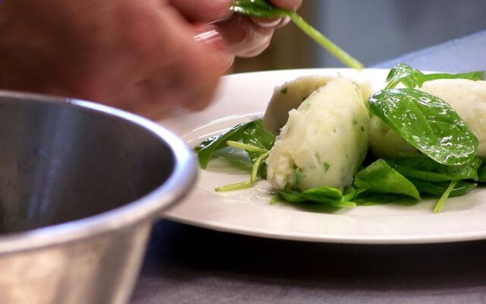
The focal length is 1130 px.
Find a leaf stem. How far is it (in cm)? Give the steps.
Location: (325, 42)
Opposite edges: (288, 14), (361, 69)
Span in the image = sqrt((361 - 288)^2 + (69 - 14)^2) = 91 px
Actual span ≈ 5.4 cm
Distance = focal length * actual span / span in the image = 1130 * 5.4 / 91 = 67.1 cm
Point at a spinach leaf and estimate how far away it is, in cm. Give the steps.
Location: (426, 124)
Opposite edges: (375, 93), (474, 154)
Span in the image = sqrt((474 - 375)^2 + (154 - 93)^2) = 116 px
Actual span ≈ 6.1 cm
Distance = focal length * actual span / span in the image = 1130 * 6.1 / 116 = 59.4 cm
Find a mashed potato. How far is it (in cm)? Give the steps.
Location: (321, 140)
Opposite edges: (282, 188), (358, 90)
Span in the image = sqrt((358 - 282)^2 + (188 - 90)^2) = 124 px
Actual span ≈ 6.4 cm
Distance = focal length * actual span / span in the image = 1130 * 6.4 / 124 = 58.3 cm
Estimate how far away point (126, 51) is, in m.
0.491
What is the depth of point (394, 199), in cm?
57.0
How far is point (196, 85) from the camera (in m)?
0.509
